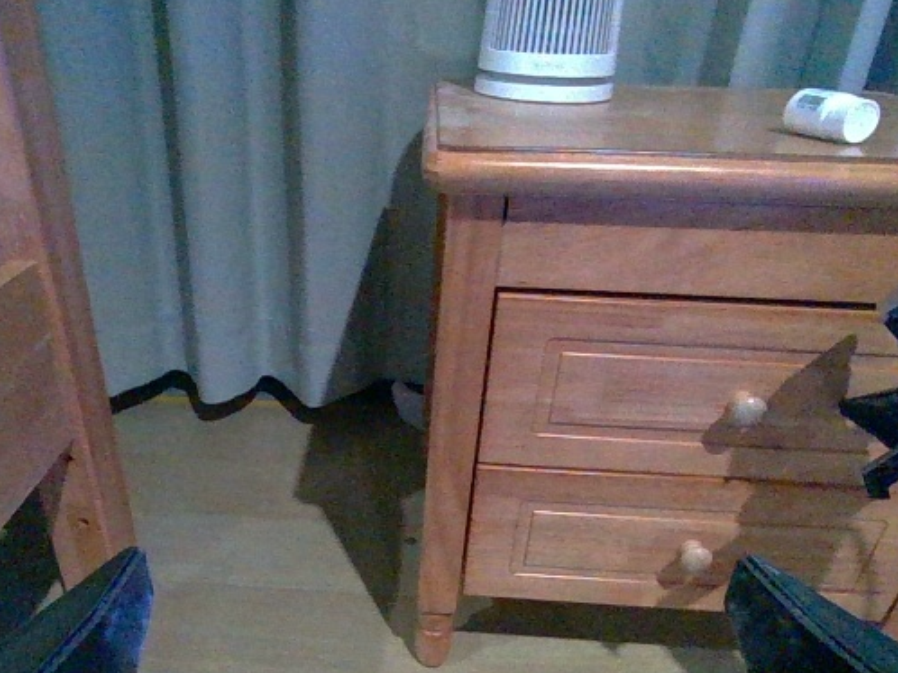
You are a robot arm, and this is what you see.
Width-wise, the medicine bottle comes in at 3 centimetres.
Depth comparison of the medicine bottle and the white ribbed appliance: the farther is the white ribbed appliance.
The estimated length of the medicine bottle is 6 centimetres.
